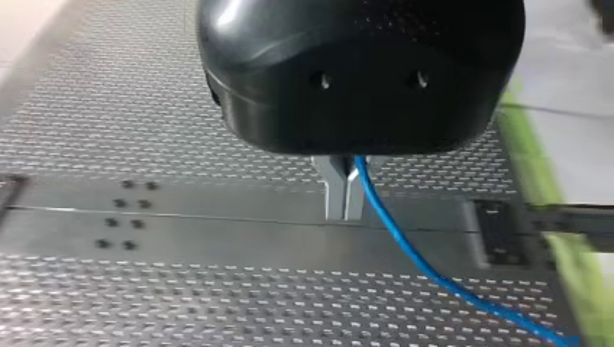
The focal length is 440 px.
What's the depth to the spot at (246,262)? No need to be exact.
It's about 504 mm away.
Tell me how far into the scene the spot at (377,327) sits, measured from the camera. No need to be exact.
That's 465 mm.
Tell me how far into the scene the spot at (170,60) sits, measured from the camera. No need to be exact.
751 mm, roughly.
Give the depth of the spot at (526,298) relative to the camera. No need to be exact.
Its depth is about 499 mm.
